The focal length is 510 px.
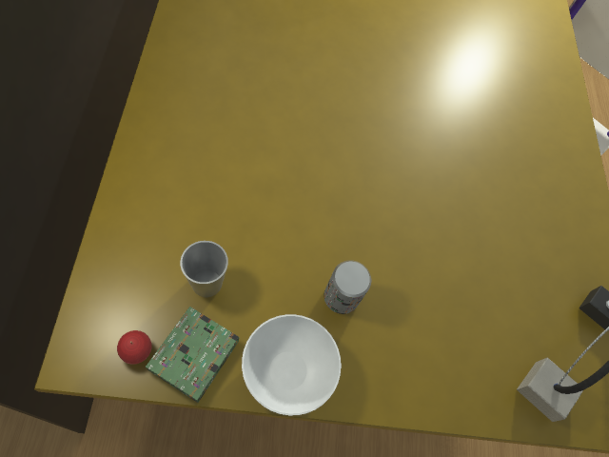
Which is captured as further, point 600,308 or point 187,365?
point 600,308

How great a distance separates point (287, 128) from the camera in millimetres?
1229

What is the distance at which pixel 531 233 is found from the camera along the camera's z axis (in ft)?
3.869

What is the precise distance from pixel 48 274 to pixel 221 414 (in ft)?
2.640

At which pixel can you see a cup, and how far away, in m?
[205,267], 1.027 m

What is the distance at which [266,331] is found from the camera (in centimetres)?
95.9

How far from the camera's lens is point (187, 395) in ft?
3.006

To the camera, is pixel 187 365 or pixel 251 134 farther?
pixel 251 134

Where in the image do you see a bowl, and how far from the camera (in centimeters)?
[291, 365], 97.3 centimeters

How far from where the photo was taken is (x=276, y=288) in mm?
1043

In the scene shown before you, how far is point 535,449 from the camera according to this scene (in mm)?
1804

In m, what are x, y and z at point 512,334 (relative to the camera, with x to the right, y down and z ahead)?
(0.431, 0.220, 1.061)

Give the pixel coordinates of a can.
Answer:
(347,287)

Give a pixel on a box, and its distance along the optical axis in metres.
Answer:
[192, 354], 0.933 metres

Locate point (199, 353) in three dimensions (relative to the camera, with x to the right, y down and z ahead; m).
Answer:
(-0.192, 0.228, 0.935)

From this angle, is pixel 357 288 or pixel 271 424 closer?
pixel 357 288

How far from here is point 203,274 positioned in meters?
1.033

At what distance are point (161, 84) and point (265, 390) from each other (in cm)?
76.5

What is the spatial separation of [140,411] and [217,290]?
0.930 m

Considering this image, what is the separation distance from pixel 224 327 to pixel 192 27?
0.818m

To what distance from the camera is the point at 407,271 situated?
1096 millimetres
